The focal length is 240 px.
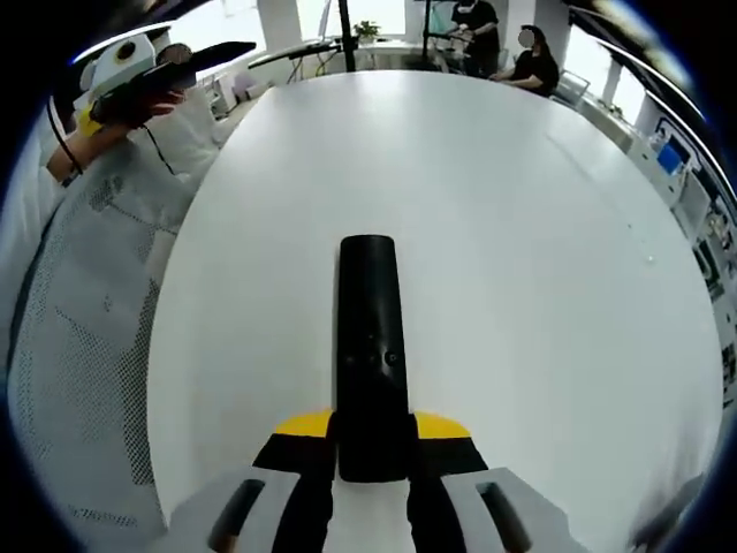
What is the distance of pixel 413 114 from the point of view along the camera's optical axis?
0.293 metres

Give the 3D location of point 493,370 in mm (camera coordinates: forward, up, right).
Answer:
(134, -47, 77)

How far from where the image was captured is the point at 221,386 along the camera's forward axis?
0.136 metres

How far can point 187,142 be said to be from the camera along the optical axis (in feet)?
1.777

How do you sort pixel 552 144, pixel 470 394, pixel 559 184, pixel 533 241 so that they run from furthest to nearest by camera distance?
pixel 552 144
pixel 559 184
pixel 533 241
pixel 470 394

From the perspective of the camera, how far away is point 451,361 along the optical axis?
0.139 m

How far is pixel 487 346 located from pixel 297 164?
25.9 cm

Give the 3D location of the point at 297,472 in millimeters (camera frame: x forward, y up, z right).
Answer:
(60, -57, -23)

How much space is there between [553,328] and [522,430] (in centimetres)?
7.7

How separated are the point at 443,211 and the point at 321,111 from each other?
305mm

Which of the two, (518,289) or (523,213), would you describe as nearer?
(518,289)

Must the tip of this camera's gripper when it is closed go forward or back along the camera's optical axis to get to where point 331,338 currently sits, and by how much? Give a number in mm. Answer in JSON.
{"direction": "forward", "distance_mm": 22}

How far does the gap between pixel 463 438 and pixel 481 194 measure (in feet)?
0.692

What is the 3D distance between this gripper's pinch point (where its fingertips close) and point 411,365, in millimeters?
22

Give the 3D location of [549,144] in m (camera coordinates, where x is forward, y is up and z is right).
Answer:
(0.272, 0.260, 0.309)

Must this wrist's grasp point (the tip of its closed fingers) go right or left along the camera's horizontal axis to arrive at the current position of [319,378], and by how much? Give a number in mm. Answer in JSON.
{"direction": "left", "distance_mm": 42}

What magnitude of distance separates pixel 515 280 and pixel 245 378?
204mm

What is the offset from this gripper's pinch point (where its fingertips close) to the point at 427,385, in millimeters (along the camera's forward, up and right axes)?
(6, 3, 22)

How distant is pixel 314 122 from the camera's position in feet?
0.964

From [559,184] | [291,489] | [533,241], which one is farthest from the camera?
[559,184]

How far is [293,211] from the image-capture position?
202 mm

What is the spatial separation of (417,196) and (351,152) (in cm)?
10.5

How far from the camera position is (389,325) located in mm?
129

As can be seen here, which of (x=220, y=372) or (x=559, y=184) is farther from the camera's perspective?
(x=559, y=184)

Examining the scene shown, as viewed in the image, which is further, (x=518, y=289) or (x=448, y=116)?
(x=448, y=116)

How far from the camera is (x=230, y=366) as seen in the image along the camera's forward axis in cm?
14.2

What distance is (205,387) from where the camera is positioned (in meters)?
0.135
